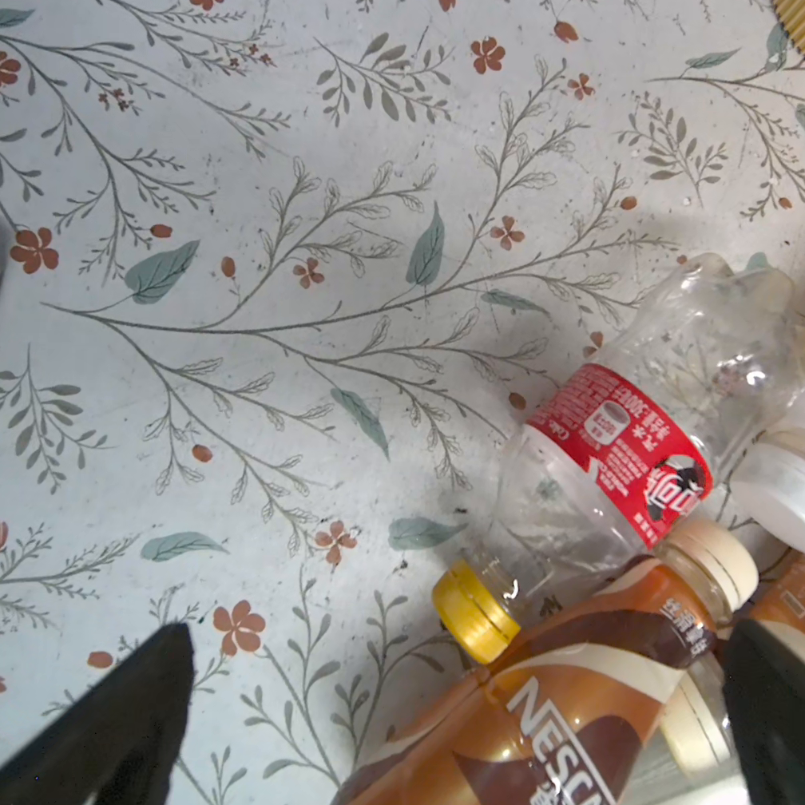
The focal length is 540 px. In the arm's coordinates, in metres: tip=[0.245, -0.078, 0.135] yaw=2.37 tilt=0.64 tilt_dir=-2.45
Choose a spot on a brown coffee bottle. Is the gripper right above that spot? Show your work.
Brown coffee bottle: at (561, 705)
Going straight down, the gripper lands at: (423, 538)
Error right in the picture ≈ 0.040 m
Error up in the picture ≈ -0.040 m
Picture right, in the arm's axes = (cos(yaw), sin(yaw)) = (cos(2.37), sin(2.37)) = (-0.717, 0.697)
Picture up, in the arm's axes = (-sin(yaw), cos(yaw)) = (-0.697, -0.717)
Move = error right · picture right + error up · picture up = 0.040 · (-0.717, 0.697) + (-0.040) · (-0.697, -0.717) = (-0.001, 0.057) m
Goal = tip + move = (0.245, -0.078) + (-0.001, 0.057) = (0.244, -0.021) m
Length of the move = √((-0.001)² + 0.057²) = 0.057 m
Lined up (within 0.02 m)? 0.057 ≥ 0.02, so no
